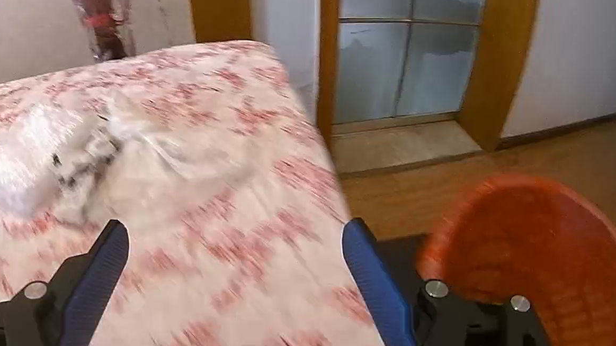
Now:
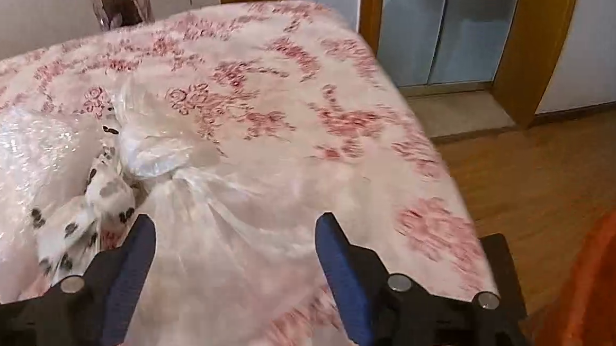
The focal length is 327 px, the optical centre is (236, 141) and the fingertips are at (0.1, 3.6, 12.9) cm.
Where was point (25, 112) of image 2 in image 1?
[48, 106]
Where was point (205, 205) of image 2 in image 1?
[154, 151]
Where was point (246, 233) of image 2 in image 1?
[174, 164]
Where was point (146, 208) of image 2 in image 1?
[121, 155]
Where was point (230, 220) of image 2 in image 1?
[168, 159]
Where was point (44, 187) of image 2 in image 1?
[61, 144]
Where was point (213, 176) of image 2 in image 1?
[161, 137]
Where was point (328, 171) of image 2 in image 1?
[234, 142]
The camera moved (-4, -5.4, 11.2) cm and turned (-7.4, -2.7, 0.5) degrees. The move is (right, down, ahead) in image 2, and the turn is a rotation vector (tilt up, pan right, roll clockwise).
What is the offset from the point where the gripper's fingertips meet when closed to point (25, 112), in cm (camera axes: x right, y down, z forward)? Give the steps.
In image 1: (48, 106)
Lens distortion: too large to triangulate
Estimated depth: about 18.3 cm
Right of the camera: about -14.0 cm
Down from the camera: about -1.9 cm
Offset = (right, down, depth) - fingertips = (-14.0, -1.9, 18.3) - (0.1, 3.6, 12.9) = (-14.1, -5.5, 5.4) cm
Between the fingers? no
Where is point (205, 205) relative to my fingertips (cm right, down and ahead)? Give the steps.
In image 1: (154, 151)
Lens distortion: small
With the camera's turn undone = (154, 151) rotated by (7.4, 2.7, -0.5) degrees = (170, 109)
Disparity in y = 109 - 205 = -96 px
Pixels from centre = 109 - 141 = -32 px
Depth = (focal length * move down - pixels from centre * move ahead) / disparity = (327 * (-5.4) - (-32) * 11.2) / (-96) = (-1765.8 - (-358.4)) / (-96) = -1407.4 / (-96) = 14.7 cm
Right of the camera = (x - centre x) * depth / focal length = (205 - 236) * 14.7 / 327 = -1.4 cm
Down from the camera = (y - centre y) * depth / focal length = (205 - 141) * 14.7 / 327 = 2.9 cm
Offset = (right, down, depth) - fingertips = (-1.4, 2.9, 14.7) - (0.1, 3.6, 12.9) = (-1.5, -0.7, 1.8) cm
Between the fingers? no
